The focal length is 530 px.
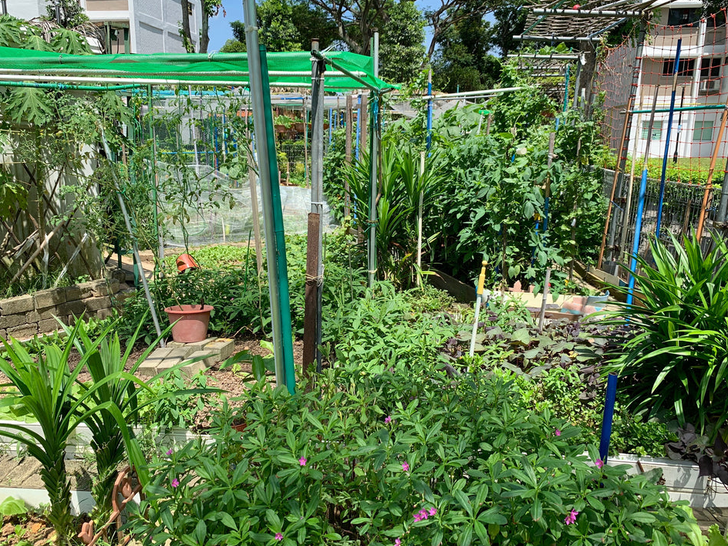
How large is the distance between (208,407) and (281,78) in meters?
2.57

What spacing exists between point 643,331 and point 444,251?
2669mm

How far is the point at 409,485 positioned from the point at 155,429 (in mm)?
1733

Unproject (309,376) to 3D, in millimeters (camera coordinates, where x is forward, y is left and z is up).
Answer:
(2761, 282, -538)

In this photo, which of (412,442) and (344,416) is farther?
(344,416)

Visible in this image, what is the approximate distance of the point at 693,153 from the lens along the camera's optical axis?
18955 mm

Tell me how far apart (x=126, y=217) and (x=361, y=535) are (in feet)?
10.7

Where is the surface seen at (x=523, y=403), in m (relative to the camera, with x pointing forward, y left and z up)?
(2.37, -0.71, -0.58)

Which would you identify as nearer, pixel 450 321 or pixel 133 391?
pixel 133 391

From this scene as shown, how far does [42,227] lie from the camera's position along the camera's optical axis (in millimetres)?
5074

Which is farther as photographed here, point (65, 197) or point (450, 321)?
point (65, 197)

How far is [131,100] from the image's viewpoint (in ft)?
15.0

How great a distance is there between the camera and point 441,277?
548cm

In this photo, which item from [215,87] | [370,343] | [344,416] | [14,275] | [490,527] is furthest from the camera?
[14,275]

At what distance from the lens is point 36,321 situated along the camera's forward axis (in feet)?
15.9

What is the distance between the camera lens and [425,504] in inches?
58.8

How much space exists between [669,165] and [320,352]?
1143cm

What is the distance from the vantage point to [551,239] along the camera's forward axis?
15.6 ft

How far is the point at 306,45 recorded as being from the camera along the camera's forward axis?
80.0 feet

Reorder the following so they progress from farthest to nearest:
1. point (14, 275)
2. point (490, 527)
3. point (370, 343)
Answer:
point (14, 275)
point (370, 343)
point (490, 527)

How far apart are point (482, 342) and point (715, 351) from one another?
1387mm

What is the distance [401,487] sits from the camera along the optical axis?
1.52 meters

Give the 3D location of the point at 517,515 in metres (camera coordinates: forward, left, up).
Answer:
(1.40, -0.40, -0.63)
